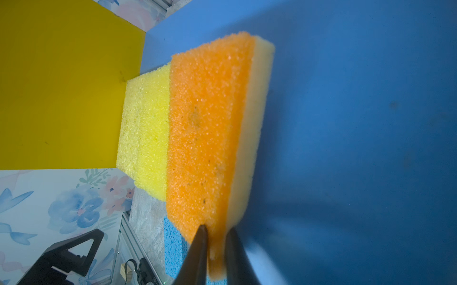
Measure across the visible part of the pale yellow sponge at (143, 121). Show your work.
True size ≈ 12.3 cm
Edges: (141, 188), (145, 73)
Size in the image = √((145 − 141)² + (188 − 73)²) = 115 px
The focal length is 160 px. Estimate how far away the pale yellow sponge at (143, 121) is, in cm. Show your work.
Distance = focal length × true size ÷ size in the image = 160 × 12.3 ÷ 115 = 17.1 cm
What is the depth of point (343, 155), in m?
0.069
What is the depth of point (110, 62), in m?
0.220
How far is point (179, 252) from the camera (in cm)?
34.9
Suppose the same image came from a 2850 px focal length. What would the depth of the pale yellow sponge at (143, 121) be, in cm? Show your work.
Distance = focal length × true size ÷ size in the image = 2850 × 12.3 ÷ 115 = 304.8 cm
